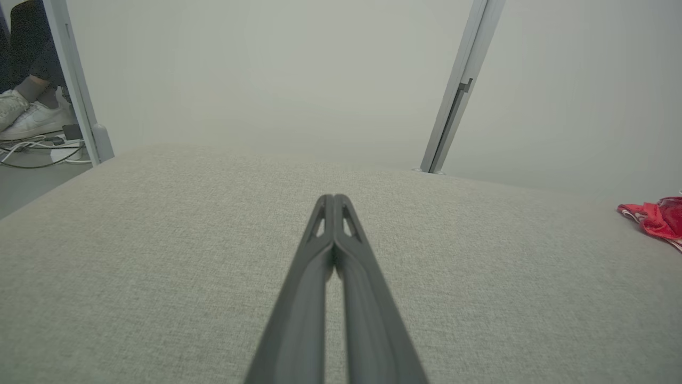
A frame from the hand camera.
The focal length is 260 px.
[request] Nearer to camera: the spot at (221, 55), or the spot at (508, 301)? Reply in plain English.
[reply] The spot at (508, 301) is nearer the lens.
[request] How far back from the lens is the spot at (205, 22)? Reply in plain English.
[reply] Depth: 61.6 centimeters.
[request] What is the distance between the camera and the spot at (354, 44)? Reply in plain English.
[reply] Roughly 62.4 centimeters from the viewpoint.
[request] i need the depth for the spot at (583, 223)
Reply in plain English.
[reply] Depth: 37.0 centimeters.
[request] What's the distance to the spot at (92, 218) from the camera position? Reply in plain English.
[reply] Maybe 26.3 centimeters.
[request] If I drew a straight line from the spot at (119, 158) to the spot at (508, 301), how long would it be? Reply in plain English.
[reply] Close to 55.0 centimeters.
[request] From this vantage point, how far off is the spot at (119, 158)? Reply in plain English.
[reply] 40.4 centimeters from the camera.
